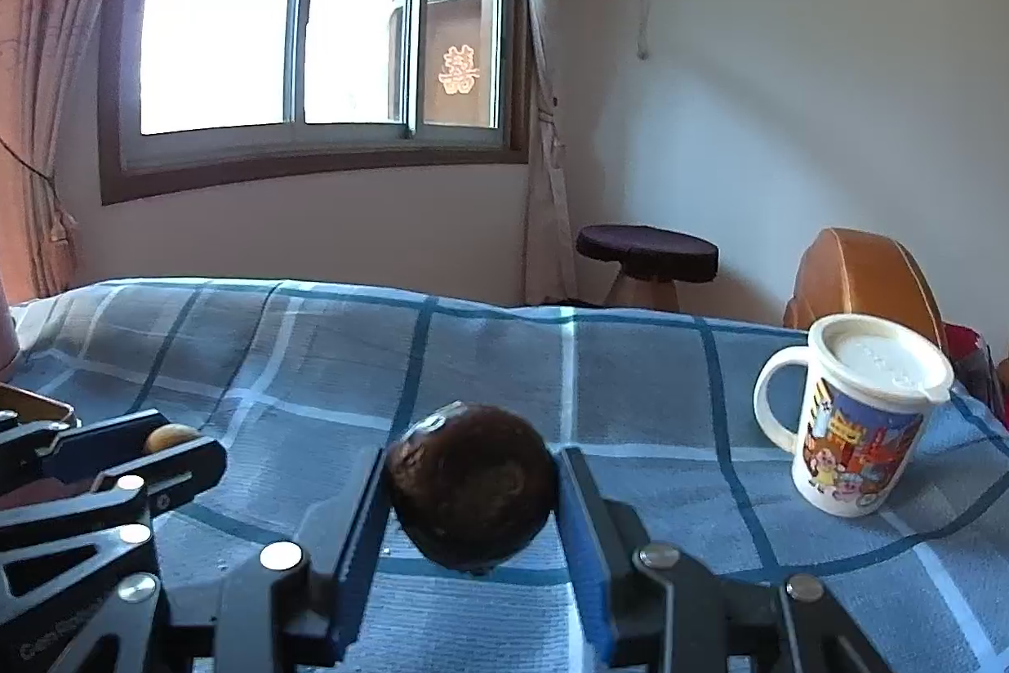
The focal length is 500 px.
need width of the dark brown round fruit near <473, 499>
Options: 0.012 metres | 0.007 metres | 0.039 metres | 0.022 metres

0.039 metres

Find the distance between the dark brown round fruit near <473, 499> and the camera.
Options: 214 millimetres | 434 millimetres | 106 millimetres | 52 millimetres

106 millimetres

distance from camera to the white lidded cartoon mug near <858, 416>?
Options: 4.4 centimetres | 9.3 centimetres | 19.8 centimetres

19.8 centimetres

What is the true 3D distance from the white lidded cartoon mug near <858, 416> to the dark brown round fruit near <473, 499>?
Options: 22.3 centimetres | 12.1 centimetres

22.3 centimetres

